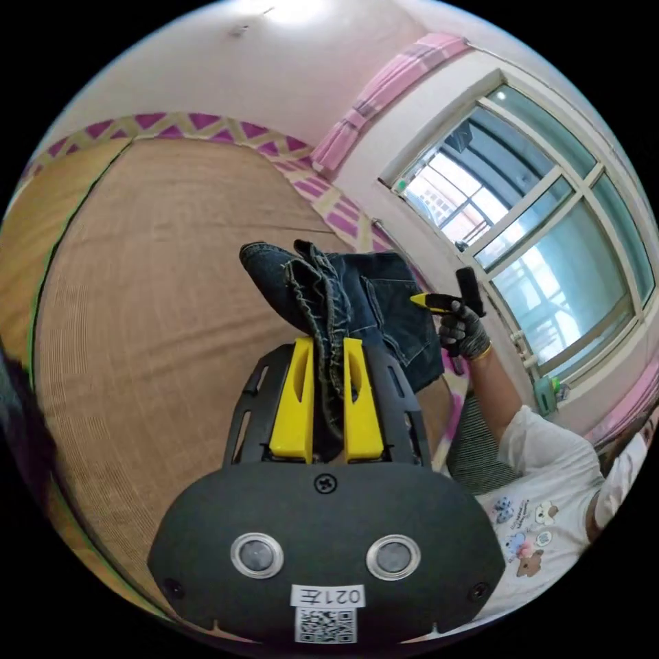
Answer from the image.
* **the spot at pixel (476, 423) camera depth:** 1044 mm.
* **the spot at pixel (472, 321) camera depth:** 312 mm.
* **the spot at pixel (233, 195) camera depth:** 543 mm.
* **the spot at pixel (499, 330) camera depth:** 1032 mm.
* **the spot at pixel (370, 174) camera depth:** 1221 mm.
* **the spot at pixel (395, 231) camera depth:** 1279 mm.
